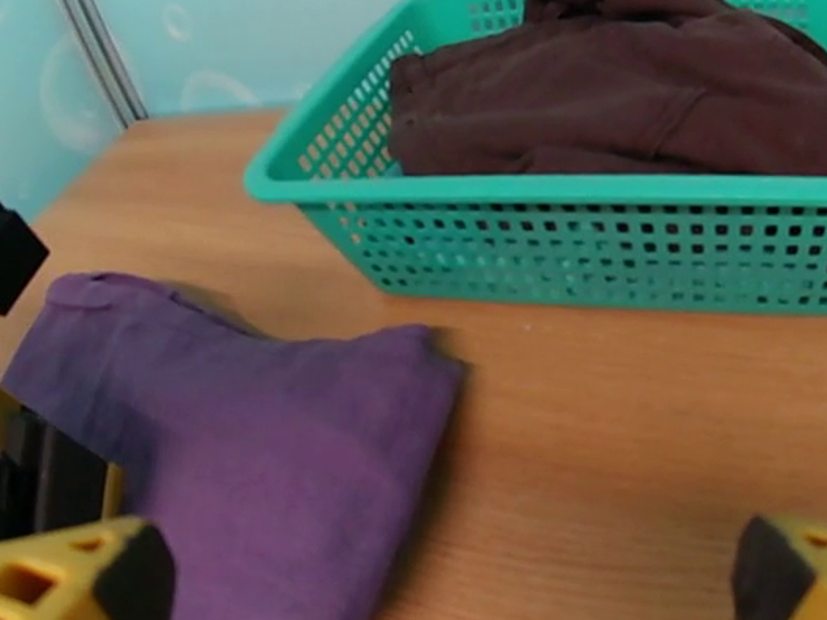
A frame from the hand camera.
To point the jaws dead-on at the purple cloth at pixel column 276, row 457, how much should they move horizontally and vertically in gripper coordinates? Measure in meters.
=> Left by 0.087 m / down by 0.138 m
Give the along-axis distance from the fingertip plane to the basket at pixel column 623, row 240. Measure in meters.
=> 0.185 m
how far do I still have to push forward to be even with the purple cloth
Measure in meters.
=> 0.155 m
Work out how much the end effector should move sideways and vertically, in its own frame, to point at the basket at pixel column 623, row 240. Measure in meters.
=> Right by 0.069 m / down by 0.039 m
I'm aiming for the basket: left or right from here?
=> Right
